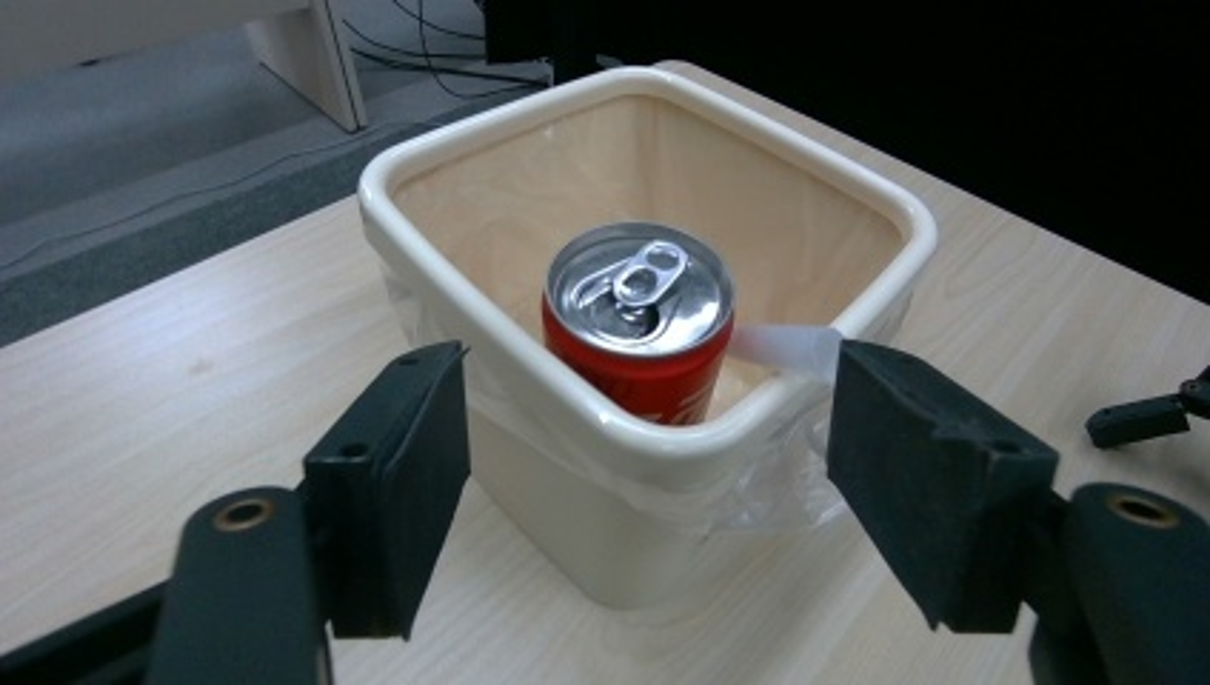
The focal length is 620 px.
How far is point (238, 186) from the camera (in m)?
1.429
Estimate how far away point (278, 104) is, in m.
1.662
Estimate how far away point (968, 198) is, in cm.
47.9
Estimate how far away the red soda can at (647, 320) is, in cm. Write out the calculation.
True size: about 5.2 cm
Edge pixels: (546, 286), (725, 346)
Size in the image = sqrt((725 - 546)^2 + (346 - 286)^2) = 189 px
Depth = focal length * true size / size in the image = 620 * 5.2 / 189 = 17.1 cm
